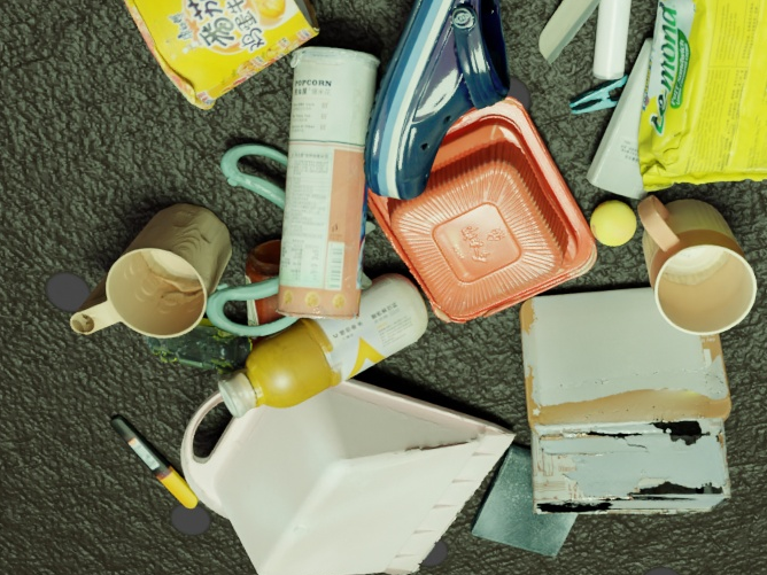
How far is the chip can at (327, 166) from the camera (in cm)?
85.7
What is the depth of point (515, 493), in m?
1.060
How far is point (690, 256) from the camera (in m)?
0.860
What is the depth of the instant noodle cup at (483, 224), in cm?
91.2
